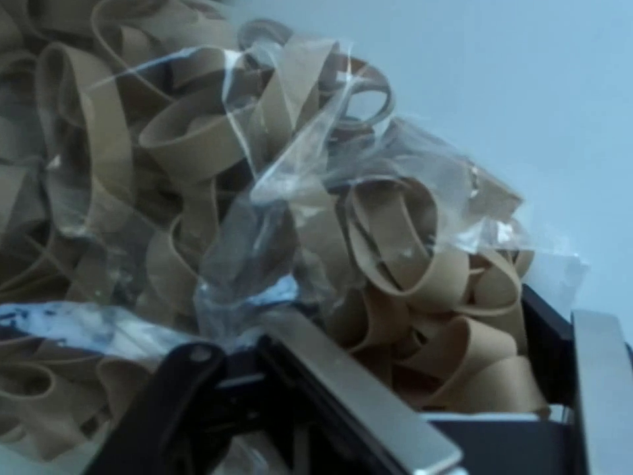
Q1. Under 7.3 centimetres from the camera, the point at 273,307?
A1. No

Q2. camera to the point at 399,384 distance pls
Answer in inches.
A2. Around 5.0 inches

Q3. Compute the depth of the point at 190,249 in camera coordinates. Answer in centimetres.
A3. Around 13.6 centimetres

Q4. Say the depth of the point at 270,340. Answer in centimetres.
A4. Around 11.7 centimetres

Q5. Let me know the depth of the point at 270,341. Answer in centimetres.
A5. Around 11.6 centimetres

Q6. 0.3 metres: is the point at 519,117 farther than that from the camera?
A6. No

